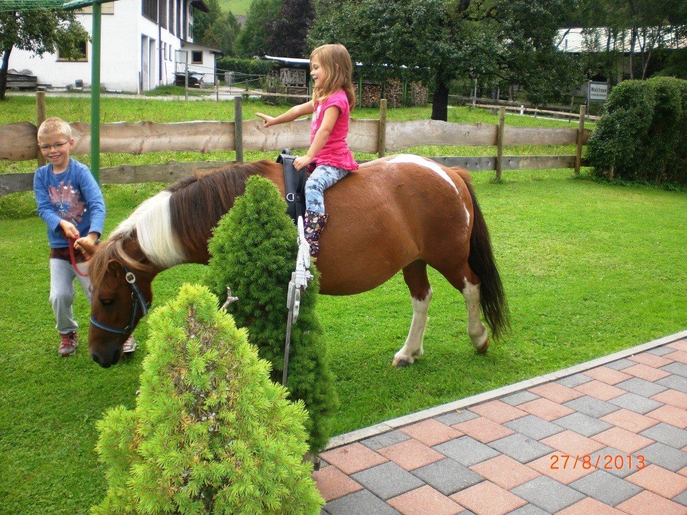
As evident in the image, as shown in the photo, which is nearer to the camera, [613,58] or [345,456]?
[345,456]

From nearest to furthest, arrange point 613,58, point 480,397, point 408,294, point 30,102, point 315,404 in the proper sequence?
point 315,404, point 480,397, point 408,294, point 30,102, point 613,58

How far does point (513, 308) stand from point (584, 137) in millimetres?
9840

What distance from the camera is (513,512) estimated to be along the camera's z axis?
2.80 m

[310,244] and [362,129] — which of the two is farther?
[362,129]

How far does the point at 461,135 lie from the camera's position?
12.1m

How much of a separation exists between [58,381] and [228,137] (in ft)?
18.7

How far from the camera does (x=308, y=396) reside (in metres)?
2.65

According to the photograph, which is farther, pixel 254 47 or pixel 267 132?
pixel 254 47

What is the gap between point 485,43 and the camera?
22.0m

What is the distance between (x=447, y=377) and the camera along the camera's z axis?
4.41 metres

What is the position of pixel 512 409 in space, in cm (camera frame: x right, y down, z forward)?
(108, 97, 388)

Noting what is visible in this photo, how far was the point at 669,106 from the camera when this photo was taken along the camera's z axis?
1316cm

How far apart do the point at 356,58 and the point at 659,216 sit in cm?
1703

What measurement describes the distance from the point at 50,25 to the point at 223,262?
20235 millimetres

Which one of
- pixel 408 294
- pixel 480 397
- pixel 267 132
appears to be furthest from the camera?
pixel 267 132

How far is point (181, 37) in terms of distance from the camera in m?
44.5

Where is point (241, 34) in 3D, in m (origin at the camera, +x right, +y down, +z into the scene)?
(-11.51, -25.10, 68.12)

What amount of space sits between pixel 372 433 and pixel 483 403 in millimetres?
882

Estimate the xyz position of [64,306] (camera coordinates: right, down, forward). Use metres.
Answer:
(-1.99, 0.35, 4.32)

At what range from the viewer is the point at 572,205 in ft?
35.5

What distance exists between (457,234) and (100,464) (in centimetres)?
273

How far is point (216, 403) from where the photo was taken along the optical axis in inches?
69.0
